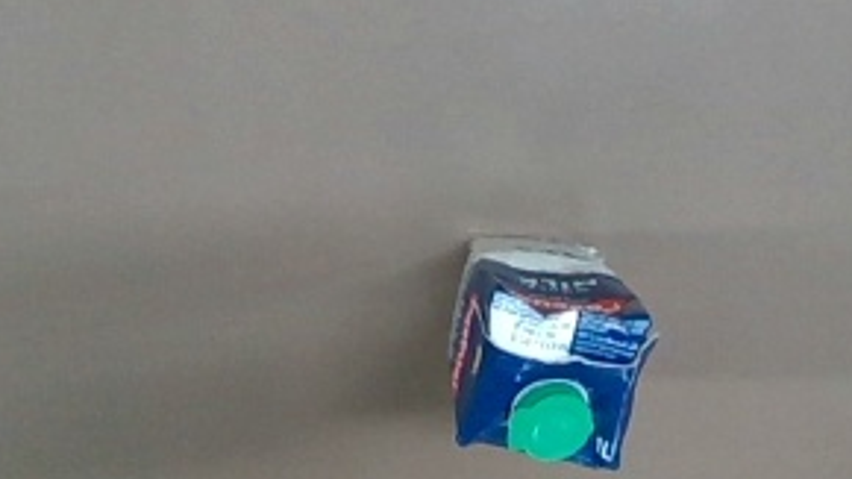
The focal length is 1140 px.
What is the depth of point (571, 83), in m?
0.641
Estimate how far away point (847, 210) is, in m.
0.650
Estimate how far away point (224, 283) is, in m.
0.648
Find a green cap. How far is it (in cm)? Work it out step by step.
Location: (553, 421)
Opposite edges: (509, 420), (591, 420)
Span in the image = 591 - 509 = 82 px
Physical span ≈ 3.2 cm
Distance = focal length × physical span / span in the image = 1140 × 3.2 / 82 = 44.5 cm
